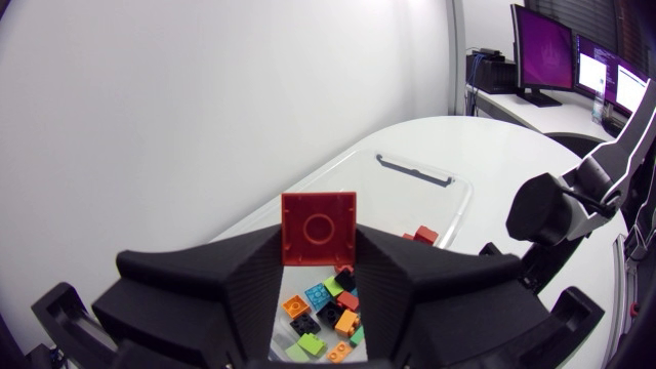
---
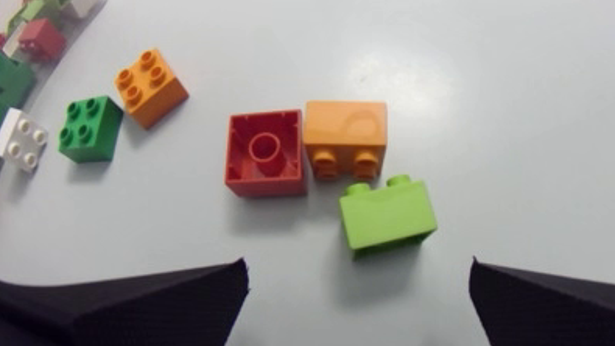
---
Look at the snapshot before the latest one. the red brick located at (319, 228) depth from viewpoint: 0.095 meters
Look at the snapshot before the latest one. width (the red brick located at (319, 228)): 0.031 meters
